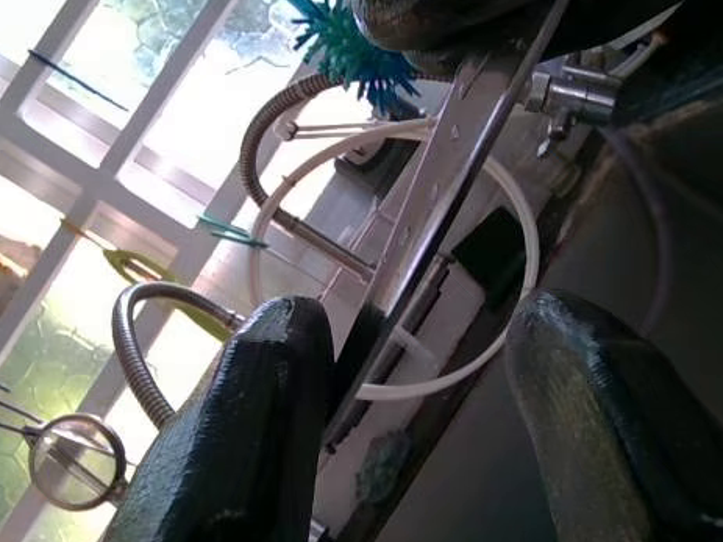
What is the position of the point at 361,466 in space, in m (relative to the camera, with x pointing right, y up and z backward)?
(0.000, -0.169, -0.535)

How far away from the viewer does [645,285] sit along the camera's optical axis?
1.637ft

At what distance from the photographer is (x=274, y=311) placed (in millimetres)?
95

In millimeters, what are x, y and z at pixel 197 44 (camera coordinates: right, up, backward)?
(-150, 207, -573)

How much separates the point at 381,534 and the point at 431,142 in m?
0.46

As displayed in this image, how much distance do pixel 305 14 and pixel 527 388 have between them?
35.7 centimetres

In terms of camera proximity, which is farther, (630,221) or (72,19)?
(72,19)

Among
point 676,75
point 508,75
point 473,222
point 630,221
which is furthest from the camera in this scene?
point 473,222

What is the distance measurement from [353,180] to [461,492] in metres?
0.30

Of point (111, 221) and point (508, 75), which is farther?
point (111, 221)

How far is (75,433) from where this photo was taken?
540 millimetres

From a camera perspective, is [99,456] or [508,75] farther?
[99,456]

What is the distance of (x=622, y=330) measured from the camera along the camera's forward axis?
79 mm

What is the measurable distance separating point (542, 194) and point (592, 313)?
48.1 cm

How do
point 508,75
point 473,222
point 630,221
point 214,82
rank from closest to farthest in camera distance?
point 508,75, point 630,221, point 473,222, point 214,82

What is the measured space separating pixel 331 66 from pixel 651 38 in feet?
0.88

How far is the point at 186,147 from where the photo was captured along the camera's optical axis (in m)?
0.65

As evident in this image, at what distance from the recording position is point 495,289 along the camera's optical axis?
53.6 centimetres

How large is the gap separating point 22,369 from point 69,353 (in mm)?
44

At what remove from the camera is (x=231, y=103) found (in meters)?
0.65

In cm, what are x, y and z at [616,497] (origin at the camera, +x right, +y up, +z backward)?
(2.6, -2.4, -6.3)

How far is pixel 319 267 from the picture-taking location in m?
0.57

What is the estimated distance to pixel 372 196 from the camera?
0.61m
